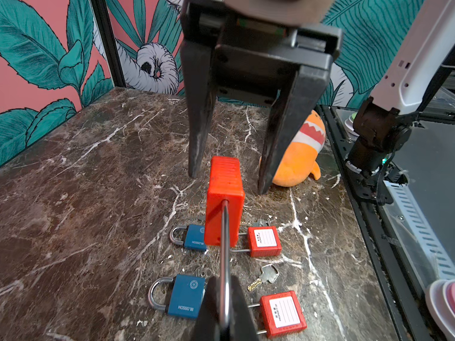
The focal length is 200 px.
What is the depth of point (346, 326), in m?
0.253
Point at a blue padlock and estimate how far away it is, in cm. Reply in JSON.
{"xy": [188, 290], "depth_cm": 25.6}
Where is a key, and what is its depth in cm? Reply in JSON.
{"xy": [270, 273], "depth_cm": 29.2}
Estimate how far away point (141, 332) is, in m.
0.237
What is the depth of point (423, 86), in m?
0.327
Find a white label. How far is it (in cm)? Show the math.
Pixel: (282, 305)
Opposite edges: (272, 315), (295, 308)
Size in pixels = √((295 − 272)² + (315 − 308)²) = 24 px
Actual size ≈ 3.0 cm
Depth = focal length × actual size / size in pixels = 200 × 3.0 / 24 = 25.0 cm
